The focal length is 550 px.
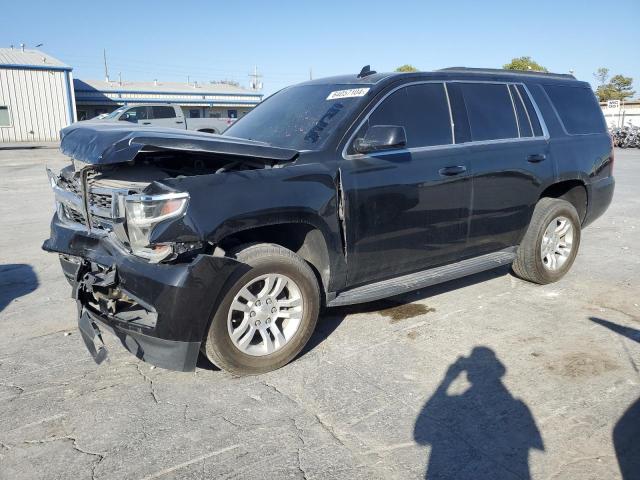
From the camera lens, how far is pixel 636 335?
14.0ft

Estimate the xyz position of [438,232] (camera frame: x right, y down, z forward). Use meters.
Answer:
(0.95, -0.06, 4.43)

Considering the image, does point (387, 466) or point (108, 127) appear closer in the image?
point (387, 466)

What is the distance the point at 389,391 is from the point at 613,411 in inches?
50.7

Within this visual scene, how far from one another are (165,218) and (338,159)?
1.31 m

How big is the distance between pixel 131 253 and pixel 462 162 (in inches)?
105

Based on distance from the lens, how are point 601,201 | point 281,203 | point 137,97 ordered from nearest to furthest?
point 281,203, point 601,201, point 137,97

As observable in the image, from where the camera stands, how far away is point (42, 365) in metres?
3.83

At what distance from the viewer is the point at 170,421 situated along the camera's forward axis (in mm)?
3117

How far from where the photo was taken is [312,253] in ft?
12.8

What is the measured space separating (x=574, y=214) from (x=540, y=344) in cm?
200

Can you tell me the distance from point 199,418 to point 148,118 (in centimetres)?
2155

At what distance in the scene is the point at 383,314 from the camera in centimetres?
477

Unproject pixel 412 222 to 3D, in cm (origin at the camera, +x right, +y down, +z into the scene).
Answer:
(71, -13, 421)

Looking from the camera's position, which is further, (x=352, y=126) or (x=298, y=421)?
(x=352, y=126)

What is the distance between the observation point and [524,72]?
556 centimetres

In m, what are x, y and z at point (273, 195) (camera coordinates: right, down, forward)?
(-0.29, -0.28, 3.46)

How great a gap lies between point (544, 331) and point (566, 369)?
69cm

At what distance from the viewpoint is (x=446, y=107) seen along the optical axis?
15.0 feet

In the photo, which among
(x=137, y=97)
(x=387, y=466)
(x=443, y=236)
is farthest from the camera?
(x=137, y=97)

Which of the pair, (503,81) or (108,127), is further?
(503,81)

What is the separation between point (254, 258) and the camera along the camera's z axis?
11.2ft

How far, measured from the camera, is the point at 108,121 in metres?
4.36
